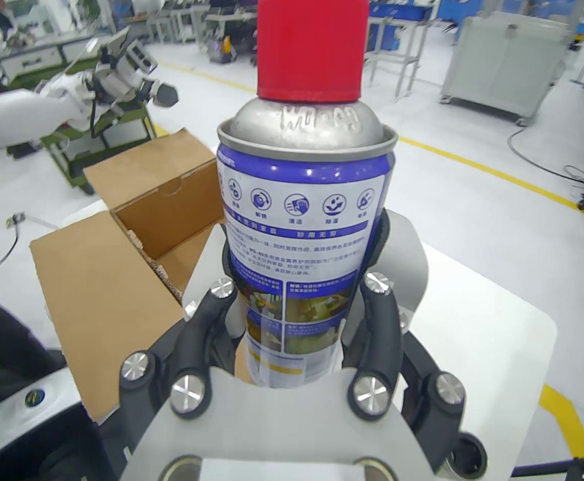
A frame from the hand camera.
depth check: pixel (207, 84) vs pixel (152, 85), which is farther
pixel (207, 84)

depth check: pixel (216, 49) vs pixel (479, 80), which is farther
pixel (216, 49)

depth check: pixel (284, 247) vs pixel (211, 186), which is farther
pixel (211, 186)

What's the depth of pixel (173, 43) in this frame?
approximately 468 cm

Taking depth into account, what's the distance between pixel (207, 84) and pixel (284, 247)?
approximately 382 cm

